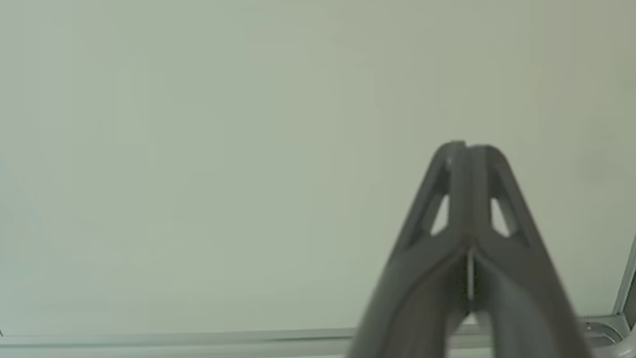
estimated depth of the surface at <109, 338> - 123.5 centimeters
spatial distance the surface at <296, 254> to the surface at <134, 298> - 31.3 centimeters
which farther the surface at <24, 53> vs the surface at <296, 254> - the surface at <296, 254>
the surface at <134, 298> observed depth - 115.8 centimeters
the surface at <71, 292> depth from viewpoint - 116.3 centimeters
